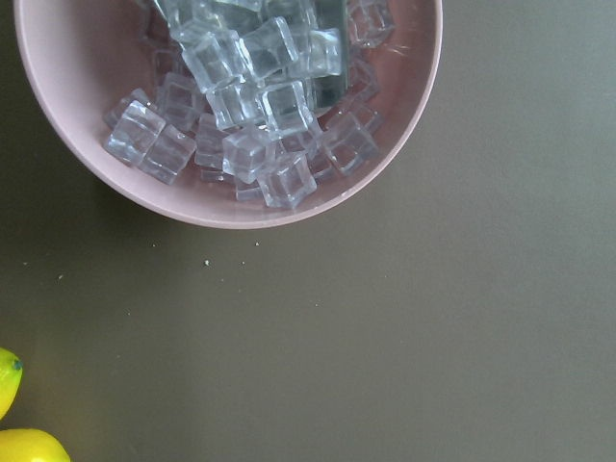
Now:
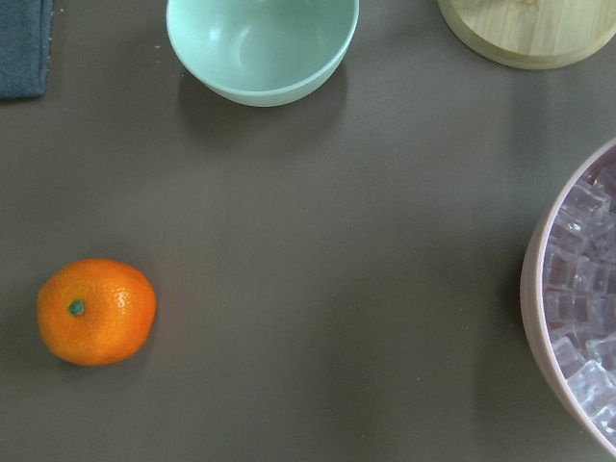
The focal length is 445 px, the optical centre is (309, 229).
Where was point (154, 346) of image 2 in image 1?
out of view
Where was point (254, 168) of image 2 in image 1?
out of view
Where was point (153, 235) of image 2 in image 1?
out of view
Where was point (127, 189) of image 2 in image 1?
out of view
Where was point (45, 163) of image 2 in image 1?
out of view
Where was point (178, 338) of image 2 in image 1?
out of view
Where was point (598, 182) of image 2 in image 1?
out of view
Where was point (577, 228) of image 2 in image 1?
out of view
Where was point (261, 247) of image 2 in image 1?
out of view
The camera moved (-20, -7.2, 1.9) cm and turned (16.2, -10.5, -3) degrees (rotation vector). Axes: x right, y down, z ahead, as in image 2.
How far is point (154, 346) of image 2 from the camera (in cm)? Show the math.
In image 1: out of view, so can't triangulate
Depth ≈ 32.6 cm
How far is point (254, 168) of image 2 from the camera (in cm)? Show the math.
In image 1: out of view, so can't triangulate
Depth ≈ 34.7 cm
